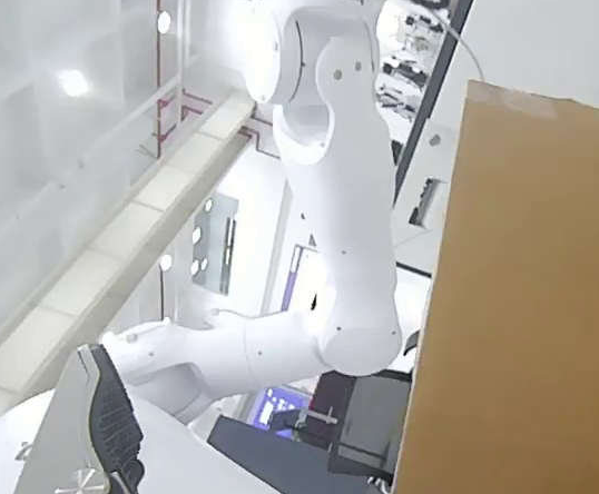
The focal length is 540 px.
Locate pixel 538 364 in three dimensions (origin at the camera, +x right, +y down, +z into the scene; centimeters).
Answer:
(7.5, 4.0, 16.3)

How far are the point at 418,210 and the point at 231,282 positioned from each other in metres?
5.55

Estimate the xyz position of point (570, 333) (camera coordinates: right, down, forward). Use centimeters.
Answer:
(9.1, 3.1, 17.2)

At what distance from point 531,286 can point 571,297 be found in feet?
0.05

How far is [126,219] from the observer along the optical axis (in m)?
5.50

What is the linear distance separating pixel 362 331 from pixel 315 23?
12.50 inches

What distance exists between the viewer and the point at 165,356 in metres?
0.65

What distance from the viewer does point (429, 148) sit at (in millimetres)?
994

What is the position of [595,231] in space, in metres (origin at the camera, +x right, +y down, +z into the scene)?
(0.120, -0.004, 0.210)

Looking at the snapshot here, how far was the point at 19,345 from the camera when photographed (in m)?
4.70

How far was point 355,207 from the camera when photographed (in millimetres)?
496

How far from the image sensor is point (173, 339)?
2.173ft

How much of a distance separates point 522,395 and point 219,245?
21.000 ft

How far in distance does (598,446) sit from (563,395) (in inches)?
0.69

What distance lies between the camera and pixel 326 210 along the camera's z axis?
0.50m

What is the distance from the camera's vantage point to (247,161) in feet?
20.45

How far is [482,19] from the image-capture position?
2.740 ft
